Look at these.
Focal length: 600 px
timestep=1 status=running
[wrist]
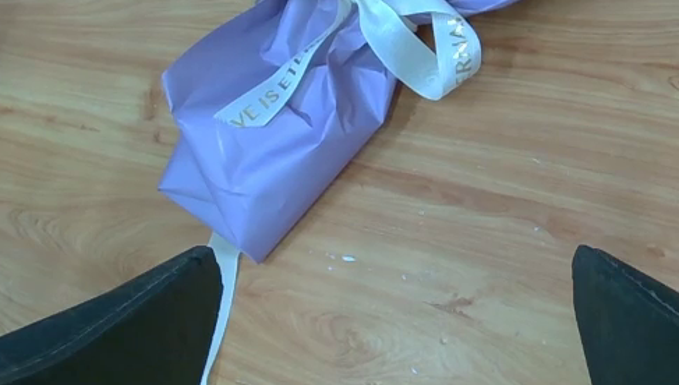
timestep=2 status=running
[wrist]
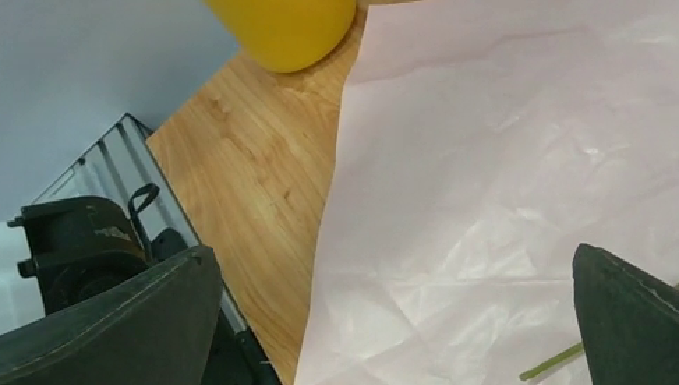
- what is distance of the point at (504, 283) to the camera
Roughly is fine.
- 38cm
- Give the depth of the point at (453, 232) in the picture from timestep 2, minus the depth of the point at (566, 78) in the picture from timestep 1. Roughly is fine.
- 7cm
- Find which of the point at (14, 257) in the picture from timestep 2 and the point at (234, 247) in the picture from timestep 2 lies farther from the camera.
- the point at (234, 247) in the picture from timestep 2
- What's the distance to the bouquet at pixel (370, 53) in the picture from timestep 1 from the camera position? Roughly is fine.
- 35cm
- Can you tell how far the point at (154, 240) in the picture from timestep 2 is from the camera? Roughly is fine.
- 58cm
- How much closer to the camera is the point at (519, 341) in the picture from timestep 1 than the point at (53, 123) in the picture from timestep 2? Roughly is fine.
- 37cm
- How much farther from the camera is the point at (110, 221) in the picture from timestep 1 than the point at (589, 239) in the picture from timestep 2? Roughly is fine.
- 9cm
